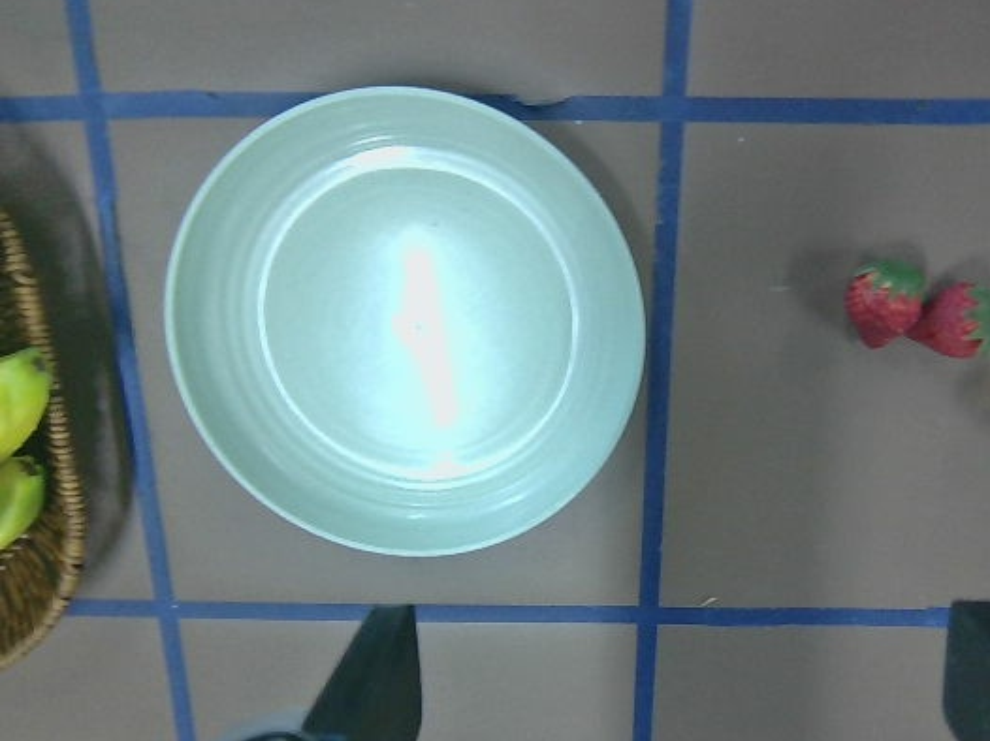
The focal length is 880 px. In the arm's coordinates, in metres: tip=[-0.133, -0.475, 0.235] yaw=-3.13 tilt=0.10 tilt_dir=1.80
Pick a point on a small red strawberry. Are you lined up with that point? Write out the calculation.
Small red strawberry: at (885, 303)
Where the gripper would land: (644, 344)
Error right in the picture ~ 0.097 m
Error up in the picture ~ 0.016 m
Picture right, in the arm's axes = (cos(yaw), sin(yaw)) = (cos(-3.13), sin(-3.13)) = (-1.000, -0.012)
Picture up, in the arm's axes = (-sin(yaw), cos(yaw)) = (0.012, -1.000)
Move = error right * picture right + error up * picture up = 0.097 * (-1.000, -0.012) + 0.016 * (0.012, -1.000) = (-0.097, -0.017) m
New position = tip + move = (-0.133, -0.475) + (-0.097, -0.017) = (-0.230, -0.492) m
Length of the move = sqrt((-0.097)**2 + (-0.017)**2) = 0.098 m
Lined up (within 0.02 m)? 0.098 >= 0.02, so no
